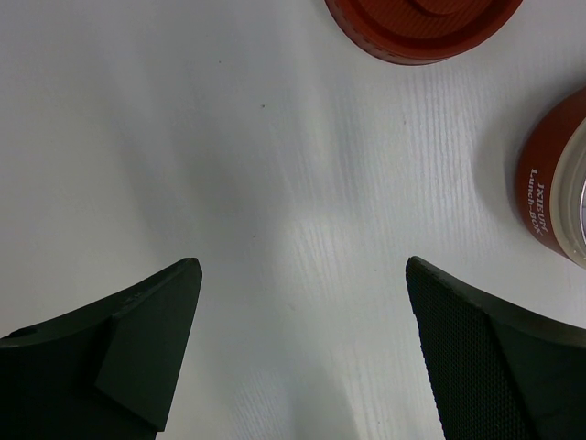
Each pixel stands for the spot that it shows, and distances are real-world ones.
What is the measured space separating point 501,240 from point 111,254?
0.261 m

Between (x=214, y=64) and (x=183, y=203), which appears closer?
(x=214, y=64)

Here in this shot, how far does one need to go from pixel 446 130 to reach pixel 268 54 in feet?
0.381

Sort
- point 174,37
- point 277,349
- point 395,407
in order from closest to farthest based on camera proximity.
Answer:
1. point 174,37
2. point 277,349
3. point 395,407

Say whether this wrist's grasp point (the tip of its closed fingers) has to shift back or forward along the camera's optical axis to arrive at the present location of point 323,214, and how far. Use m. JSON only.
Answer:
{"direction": "forward", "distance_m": 0.081}

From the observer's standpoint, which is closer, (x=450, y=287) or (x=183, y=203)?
(x=450, y=287)

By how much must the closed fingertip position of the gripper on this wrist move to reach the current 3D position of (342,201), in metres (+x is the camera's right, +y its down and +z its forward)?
(0.028, -0.031, 0.079)

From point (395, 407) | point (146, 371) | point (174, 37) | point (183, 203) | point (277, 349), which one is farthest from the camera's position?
point (395, 407)

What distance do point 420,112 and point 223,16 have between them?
0.125m

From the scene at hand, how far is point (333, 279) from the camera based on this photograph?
244mm

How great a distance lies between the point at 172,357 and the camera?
0.393 ft

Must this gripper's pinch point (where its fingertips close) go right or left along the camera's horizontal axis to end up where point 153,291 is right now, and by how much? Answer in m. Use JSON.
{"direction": "left", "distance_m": 0.044}

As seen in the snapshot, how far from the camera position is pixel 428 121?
0.713 feet

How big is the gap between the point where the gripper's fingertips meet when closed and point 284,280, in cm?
9.5

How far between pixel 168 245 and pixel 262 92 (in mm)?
112

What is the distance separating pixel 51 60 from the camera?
0.193 metres

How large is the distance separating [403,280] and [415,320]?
0.112ft

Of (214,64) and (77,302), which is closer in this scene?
(214,64)

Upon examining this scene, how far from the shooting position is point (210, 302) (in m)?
0.243

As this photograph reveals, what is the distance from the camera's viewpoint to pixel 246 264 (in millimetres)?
236

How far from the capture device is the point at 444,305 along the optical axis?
0.357ft

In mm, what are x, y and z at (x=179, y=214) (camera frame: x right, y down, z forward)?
(-74, -4, 223)

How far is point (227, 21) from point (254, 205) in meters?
0.105

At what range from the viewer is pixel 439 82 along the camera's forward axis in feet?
0.693

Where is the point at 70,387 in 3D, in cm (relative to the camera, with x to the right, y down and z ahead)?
(-4.4, 3.3, 6.9)

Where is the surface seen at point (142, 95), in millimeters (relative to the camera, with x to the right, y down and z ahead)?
(-88, -71, 202)

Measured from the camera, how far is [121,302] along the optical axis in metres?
0.096
